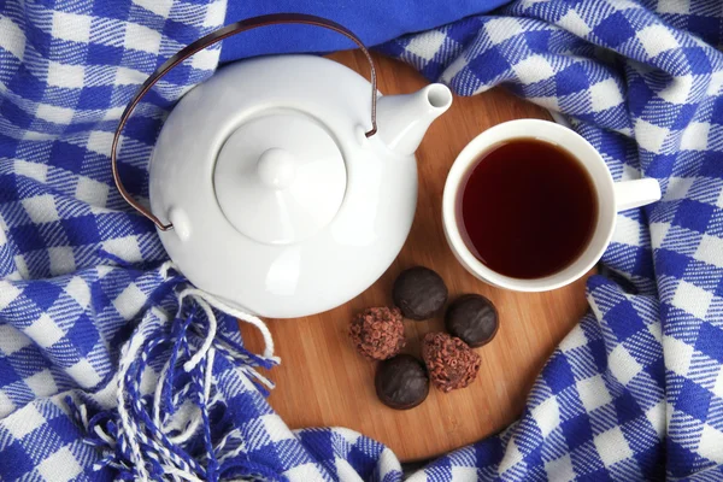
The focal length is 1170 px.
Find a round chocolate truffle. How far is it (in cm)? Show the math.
Pixel: (450, 362)
Edge pixels: (425, 336), (469, 383)
Span in pixels = √((469 - 425)² + (383 - 336)²) = 64 px
Actual span ≈ 3.8 cm
Depth = focal length · actual span / span in pixels = 1170 · 3.8 / 64 = 69.5 cm
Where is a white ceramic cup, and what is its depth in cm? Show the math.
Pixel: (592, 165)
Edge pixels: (442, 206), (659, 192)
Span in pixels = √((659 - 442)² + (206 - 192)²) = 217 px
Actual span ≈ 12.5 cm
Depth = focal length · actual span / span in pixels = 1170 · 12.5 / 217 = 67.4 cm
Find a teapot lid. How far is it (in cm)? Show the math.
Pixel: (280, 177)
Edge pixels: (241, 233), (318, 123)
Span in pixels = √((318 - 241)² + (233 - 123)²) = 134 px
Actual span ≈ 6.8 cm
Depth = focal length · actual span / span in pixels = 1170 · 6.8 / 134 = 59.4 cm
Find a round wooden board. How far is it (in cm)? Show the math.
Pixel: (506, 359)
Edge pixels: (383, 442), (488, 92)
Span in pixels = √((488 - 383)² + (442 - 92)²) = 365 px
Actual span ≈ 22.5 cm
Depth = focal length · actual span / span in pixels = 1170 · 22.5 / 365 = 72.1 cm
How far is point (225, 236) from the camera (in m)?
0.614
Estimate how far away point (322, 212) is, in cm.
60.1
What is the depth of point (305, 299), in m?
0.644
